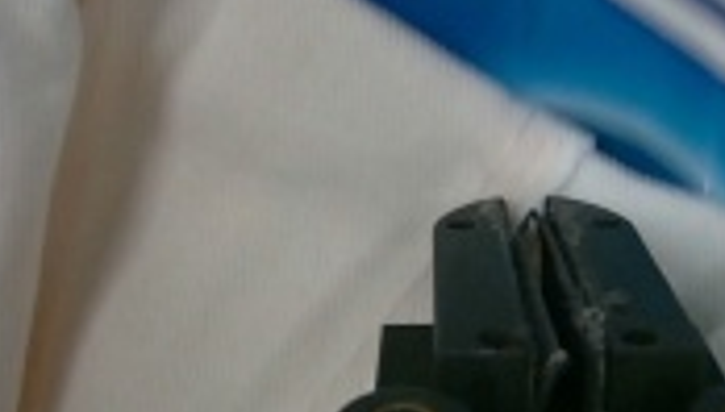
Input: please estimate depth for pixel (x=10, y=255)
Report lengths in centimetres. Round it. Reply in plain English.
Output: Seen from the camera, pixel (x=10, y=255) lies at a depth of 11 cm.
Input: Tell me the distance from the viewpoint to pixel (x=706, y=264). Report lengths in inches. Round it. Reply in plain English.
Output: Relative to the camera, pixel (x=706, y=264) sits at a depth of 3 in.
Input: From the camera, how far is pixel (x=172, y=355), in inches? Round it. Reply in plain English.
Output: The z-distance from the camera to pixel (x=172, y=355) is 4 in.
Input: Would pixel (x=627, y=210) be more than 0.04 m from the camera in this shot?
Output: Yes
